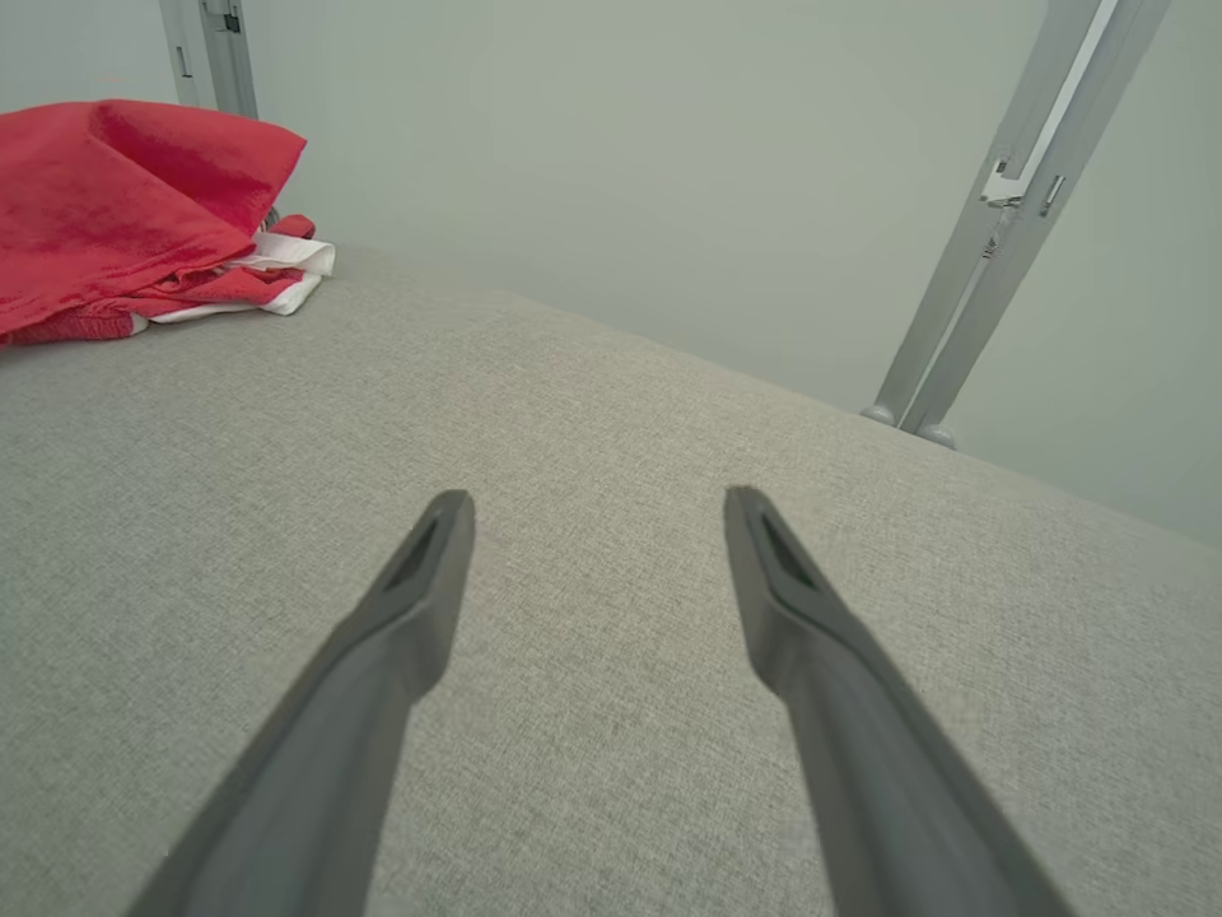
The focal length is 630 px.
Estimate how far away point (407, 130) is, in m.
0.84
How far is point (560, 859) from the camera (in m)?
0.19
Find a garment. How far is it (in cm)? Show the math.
Pixel: (85, 208)
Endpoints: (80, 103), (119, 337)
Apparent size = sqrt((119 - 80)^2 + (337 - 103)^2) = 237 px
Real size ≈ 14.2 cm
Depth = focal length * real size / apparent size = 630 * 14.2 / 237 = 37.7 cm
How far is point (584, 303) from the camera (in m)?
0.84
